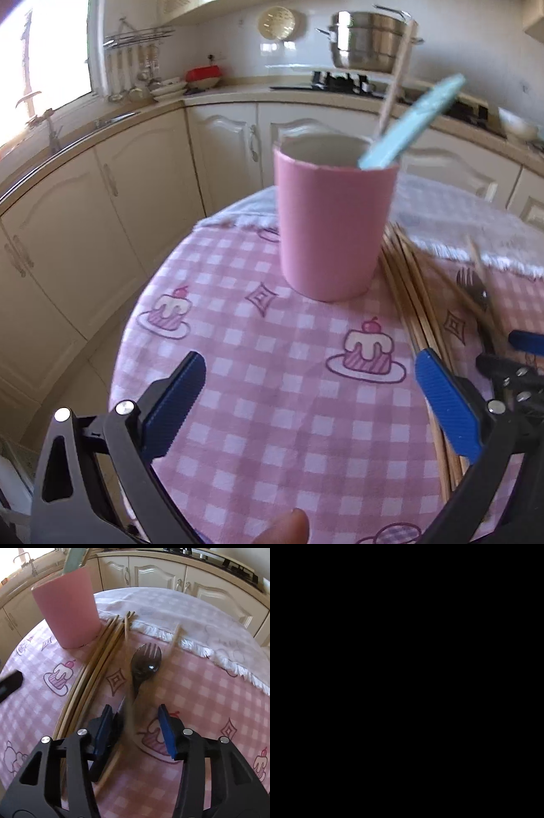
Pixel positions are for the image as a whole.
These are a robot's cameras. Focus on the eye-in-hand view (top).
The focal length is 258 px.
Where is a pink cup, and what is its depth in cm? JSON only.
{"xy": [332, 225], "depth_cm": 15.4}
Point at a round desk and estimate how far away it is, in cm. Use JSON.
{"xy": [265, 418], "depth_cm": 13.9}
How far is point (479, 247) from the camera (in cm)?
25.5
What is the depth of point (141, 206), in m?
0.875
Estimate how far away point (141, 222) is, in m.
0.909
